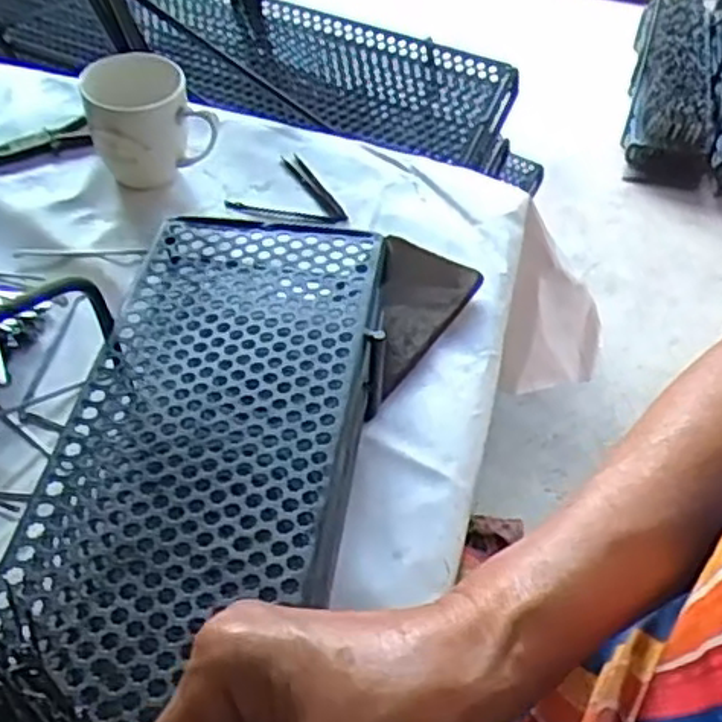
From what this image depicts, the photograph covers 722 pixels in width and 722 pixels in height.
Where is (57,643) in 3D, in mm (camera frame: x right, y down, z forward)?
(-129, 120, 362)

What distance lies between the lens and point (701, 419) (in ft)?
1.008

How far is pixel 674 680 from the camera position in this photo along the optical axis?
25.3 centimetres

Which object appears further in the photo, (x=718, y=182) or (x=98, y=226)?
(x=718, y=182)

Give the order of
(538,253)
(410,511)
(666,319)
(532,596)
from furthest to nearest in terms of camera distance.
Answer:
(666,319) → (538,253) → (410,511) → (532,596)

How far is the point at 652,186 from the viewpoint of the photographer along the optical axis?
1711mm

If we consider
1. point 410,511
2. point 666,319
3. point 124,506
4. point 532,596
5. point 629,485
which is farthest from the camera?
point 666,319

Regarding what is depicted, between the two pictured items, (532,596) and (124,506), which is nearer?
(532,596)

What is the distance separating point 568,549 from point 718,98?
5.785 ft

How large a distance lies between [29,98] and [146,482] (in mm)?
548

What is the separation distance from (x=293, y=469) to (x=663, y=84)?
1.628 m

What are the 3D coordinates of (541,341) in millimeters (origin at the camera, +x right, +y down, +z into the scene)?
(168, -18, 805)

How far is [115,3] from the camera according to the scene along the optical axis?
748mm

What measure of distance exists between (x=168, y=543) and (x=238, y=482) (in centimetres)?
4.5

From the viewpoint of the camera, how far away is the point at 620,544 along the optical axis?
280 mm

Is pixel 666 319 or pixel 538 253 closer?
pixel 538 253

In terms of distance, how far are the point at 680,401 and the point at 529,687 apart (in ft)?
0.410

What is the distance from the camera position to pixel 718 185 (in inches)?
67.43

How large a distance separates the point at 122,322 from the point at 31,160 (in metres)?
0.331

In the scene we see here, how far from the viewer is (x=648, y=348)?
4.653 feet

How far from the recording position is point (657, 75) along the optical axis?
180.5 cm

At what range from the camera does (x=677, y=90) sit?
5.770ft

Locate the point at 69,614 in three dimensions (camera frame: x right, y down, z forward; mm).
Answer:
(-127, 111, 373)
